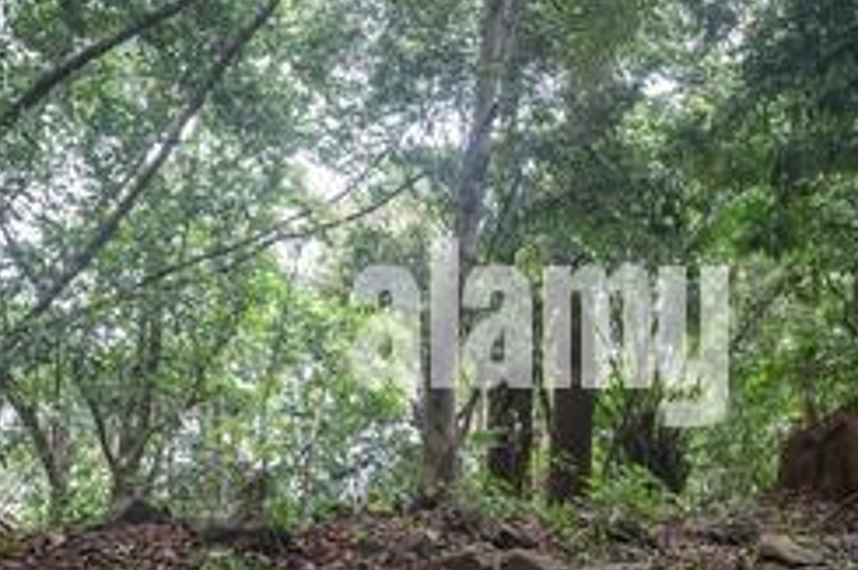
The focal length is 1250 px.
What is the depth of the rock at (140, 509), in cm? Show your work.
Opposite edges: (109, 515), (171, 515)
True span ≈ 31.9 cm
Span in pixels = 171 - 109 = 62 px
Distance = focal length × true span / span in pixels = 1250 × 31.9 / 62 = 643.1 cm
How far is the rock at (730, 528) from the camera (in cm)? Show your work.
Opposite edges: (699, 533), (760, 528)
True span ≈ 33.9 cm
Span in pixels = √((760 - 699)² + (533 - 528)²) = 61 px
Distance = focal length × true span / span in pixels = 1250 × 33.9 / 61 = 694.7 cm
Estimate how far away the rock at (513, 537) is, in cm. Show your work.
Opposite edges: (492, 538), (539, 539)
True span ≈ 24.6 cm
Span in pixels = √((539 - 492)² + (539 - 538)²) = 47 px
Distance = focal length × true span / span in pixels = 1250 × 24.6 / 47 = 654.3 cm
